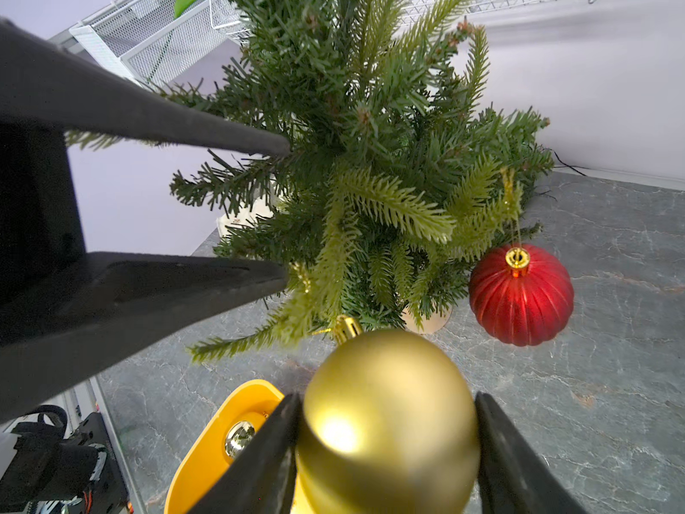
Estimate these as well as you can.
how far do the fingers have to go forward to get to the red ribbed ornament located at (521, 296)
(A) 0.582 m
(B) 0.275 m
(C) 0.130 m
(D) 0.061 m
D
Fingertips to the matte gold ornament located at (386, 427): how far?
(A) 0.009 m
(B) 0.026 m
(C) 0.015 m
B
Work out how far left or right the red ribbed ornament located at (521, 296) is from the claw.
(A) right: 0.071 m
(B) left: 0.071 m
A
